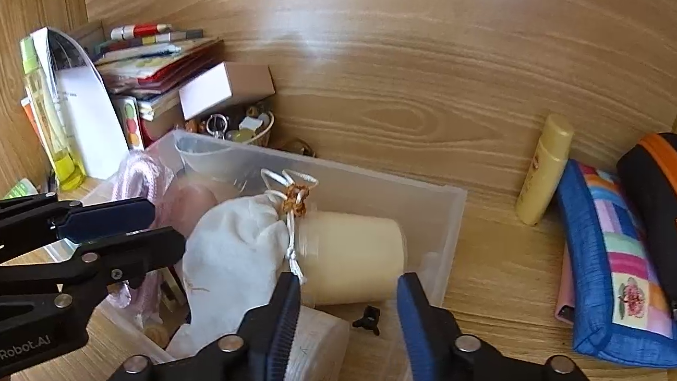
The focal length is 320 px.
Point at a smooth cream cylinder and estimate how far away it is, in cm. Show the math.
Position in the image: (351, 252)
Opposite edges: (350, 214), (352, 303)
Size in pixels = sqrt((352 - 350)^2 + (303 - 214)^2) = 89 px
Real size ≈ 5.3 cm
Distance from the camera = focal length * real size / size in pixels = 320 * 5.3 / 89 = 19.1 cm
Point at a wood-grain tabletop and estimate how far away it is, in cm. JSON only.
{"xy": [507, 274], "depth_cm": 23.3}
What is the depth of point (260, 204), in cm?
16.9
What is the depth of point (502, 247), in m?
0.255
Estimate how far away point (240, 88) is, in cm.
27.3
